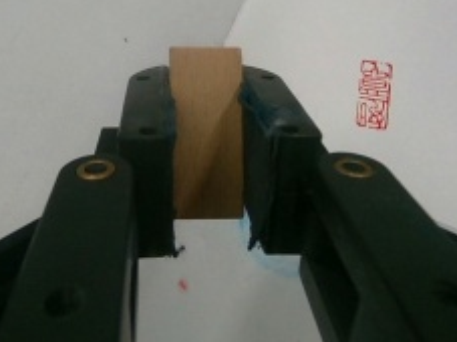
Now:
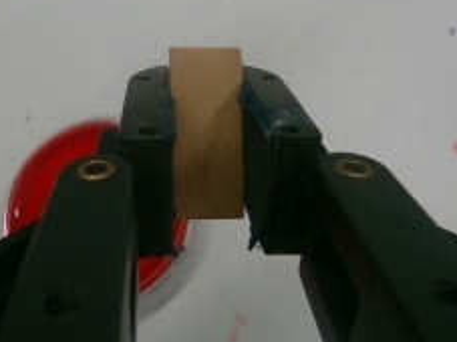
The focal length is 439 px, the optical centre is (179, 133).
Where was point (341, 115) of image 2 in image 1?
hidden
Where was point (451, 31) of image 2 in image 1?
hidden
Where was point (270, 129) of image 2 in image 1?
on the gripper
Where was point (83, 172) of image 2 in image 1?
on the gripper
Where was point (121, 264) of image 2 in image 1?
on the gripper
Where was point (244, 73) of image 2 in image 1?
on the gripper
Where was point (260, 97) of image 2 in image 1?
on the gripper
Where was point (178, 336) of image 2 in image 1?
out of view
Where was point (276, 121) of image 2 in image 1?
on the gripper
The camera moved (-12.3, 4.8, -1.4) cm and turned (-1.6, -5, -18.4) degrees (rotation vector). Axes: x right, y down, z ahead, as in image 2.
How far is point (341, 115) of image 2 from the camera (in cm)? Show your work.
Match in image 1: hidden, so can't triangulate
Estimated depth ≈ 19.8 cm
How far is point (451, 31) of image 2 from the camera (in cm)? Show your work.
Match in image 1: hidden, so can't triangulate
Estimated depth ≈ 20.8 cm
